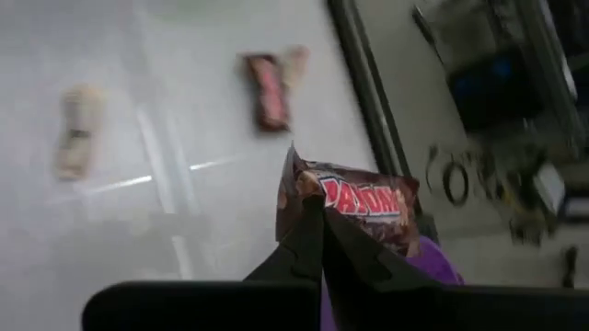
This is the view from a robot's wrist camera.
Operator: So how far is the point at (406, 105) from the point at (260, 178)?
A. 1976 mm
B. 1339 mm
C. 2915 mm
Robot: A
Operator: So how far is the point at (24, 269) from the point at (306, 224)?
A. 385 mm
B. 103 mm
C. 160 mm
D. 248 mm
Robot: D
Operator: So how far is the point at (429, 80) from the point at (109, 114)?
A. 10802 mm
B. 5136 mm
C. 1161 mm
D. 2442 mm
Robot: D
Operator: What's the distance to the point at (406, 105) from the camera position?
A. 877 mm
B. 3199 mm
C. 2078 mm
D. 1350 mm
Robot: C
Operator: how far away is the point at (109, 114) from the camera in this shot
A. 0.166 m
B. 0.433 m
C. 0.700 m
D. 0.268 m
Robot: D
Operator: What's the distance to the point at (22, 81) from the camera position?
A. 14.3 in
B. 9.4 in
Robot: B
